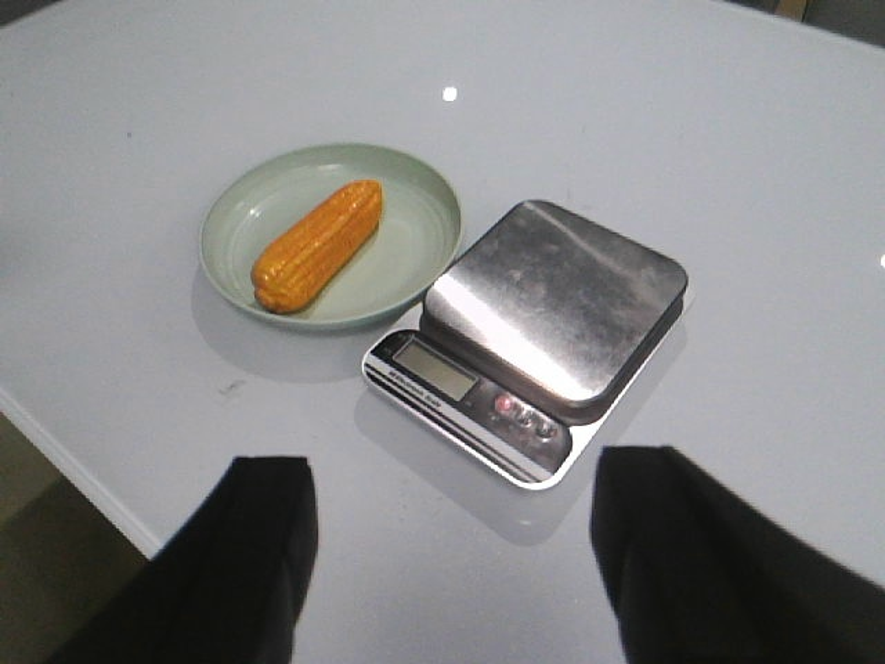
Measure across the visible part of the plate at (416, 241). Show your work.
Actual span ~ 19.3 cm
Opposite edges: (201, 237), (461, 237)
Apparent span = 461 - 201 = 260 px
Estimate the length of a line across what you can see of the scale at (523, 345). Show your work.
Actual span ~ 13.9 cm
Opposite edges: (447, 270), (622, 394)
Apparent span = sqrt((622 - 447)**2 + (394 - 270)**2) = 214 px
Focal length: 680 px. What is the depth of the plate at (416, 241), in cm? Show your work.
Distance from the camera = focal length * actual span / apparent span = 680 * 19.3 / 260 = 50.5 cm
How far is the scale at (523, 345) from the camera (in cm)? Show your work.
Distance from the camera = focal length * actual span / apparent span = 680 * 13.9 / 214 = 44.2 cm
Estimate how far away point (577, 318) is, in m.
0.432
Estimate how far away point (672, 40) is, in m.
0.733
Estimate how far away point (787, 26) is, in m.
0.747
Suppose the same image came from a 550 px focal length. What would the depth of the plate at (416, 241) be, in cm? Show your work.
Distance from the camera = focal length * actual span / apparent span = 550 * 19.3 / 260 = 40.8 cm
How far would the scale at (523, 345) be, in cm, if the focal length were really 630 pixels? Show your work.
Distance from the camera = focal length * actual span / apparent span = 630 * 13.9 / 214 = 40.9 cm
